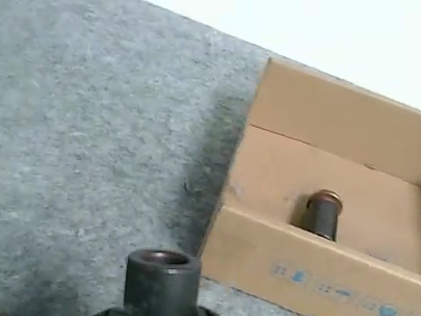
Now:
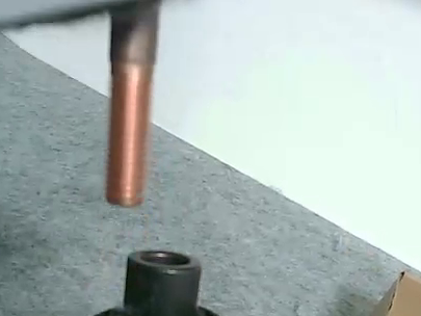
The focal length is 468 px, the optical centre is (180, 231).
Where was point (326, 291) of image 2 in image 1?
[201, 99]
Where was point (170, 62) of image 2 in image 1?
out of view
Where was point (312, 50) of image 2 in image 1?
out of view
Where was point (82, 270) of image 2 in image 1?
out of view
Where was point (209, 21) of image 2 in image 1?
out of view
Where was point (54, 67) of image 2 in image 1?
out of view
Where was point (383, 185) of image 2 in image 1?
out of view
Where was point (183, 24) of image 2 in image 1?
out of view
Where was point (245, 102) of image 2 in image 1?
out of view
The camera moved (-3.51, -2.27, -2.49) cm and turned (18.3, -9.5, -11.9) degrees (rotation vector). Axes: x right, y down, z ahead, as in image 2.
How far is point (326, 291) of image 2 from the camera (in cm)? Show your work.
In image 1: (201, 99)
Lens distortion: small
Corrected for the turn = (201, 99) rotated by (-18.3, 9.5, 11.9) degrees = (289, 265)
Parallax in x = 289 - 326 = -37 px
Pixels from centre = 289 - 180 = 109 px
Depth = (focal length * move right - pixels from centre * move ahead) / parallax = (468 * (-3.51) - 109 * (-2.49)) / (-37) = (-1642.68 - (-271.41)) / (-37) = -1371.27 / (-37) = 37.1 cm
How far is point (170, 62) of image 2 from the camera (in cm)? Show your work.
In image 1: out of view, so can't triangulate
Depth by eye ~ 51.7 cm
